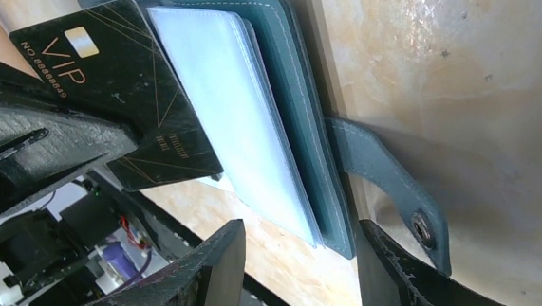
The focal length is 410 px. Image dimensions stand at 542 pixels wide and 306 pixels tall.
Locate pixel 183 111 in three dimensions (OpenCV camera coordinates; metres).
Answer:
(-0.037, -0.018, 0.181)

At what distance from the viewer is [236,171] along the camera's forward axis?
0.586ft

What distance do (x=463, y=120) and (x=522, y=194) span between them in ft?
0.075

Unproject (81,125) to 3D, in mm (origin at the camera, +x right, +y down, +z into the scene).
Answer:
(-79, -11, 182)

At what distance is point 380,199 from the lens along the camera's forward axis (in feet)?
0.444

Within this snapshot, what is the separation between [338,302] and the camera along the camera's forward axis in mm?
220

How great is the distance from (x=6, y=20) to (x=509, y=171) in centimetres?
45.4

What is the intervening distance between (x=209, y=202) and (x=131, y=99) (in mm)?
120

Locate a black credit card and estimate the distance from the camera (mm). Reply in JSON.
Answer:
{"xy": [113, 82], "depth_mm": 176}

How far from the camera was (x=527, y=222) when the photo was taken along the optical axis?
95 millimetres

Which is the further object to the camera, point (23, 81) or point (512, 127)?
point (23, 81)

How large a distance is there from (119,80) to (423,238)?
13.3cm

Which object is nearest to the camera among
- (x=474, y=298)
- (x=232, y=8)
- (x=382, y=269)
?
(x=474, y=298)

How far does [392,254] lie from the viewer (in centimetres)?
10.4

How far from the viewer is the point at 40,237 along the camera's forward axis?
0.507 m

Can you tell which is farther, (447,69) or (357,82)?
(357,82)

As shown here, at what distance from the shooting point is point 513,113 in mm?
83

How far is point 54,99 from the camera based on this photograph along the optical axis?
18.2 centimetres
